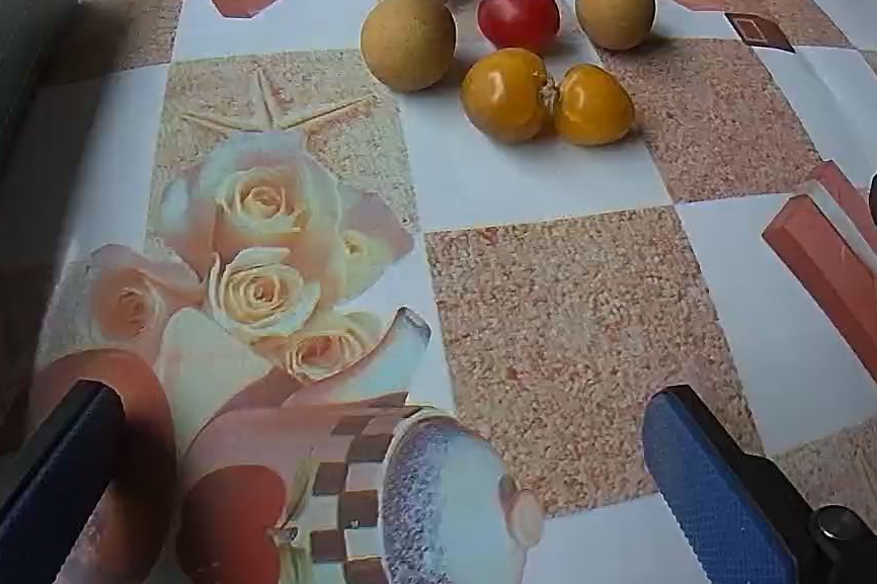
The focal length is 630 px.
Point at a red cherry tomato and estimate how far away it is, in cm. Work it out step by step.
Pixel: (514, 13)
Edge pixels: (478, 10), (560, 22)
Size in pixels = sqrt((560 - 478)^2 + (22 - 10)^2) = 83 px
Real size ≈ 2.3 cm
Distance from the camera = focal length * real size / size in pixels = 630 * 2.3 / 83 = 17.5 cm
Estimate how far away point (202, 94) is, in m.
0.16
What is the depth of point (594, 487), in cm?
10.4
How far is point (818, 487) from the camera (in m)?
0.10
